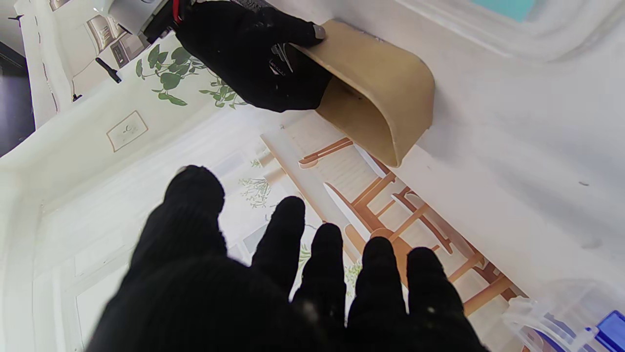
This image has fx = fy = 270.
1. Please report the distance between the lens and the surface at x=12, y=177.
33.8 inches
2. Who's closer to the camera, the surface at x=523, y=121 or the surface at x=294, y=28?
the surface at x=523, y=121
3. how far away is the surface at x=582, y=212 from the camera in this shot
7.3 inches
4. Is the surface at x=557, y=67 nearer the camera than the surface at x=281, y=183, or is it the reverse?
the surface at x=557, y=67
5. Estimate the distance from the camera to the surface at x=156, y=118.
34.2 inches
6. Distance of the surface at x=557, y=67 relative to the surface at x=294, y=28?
6.9 inches
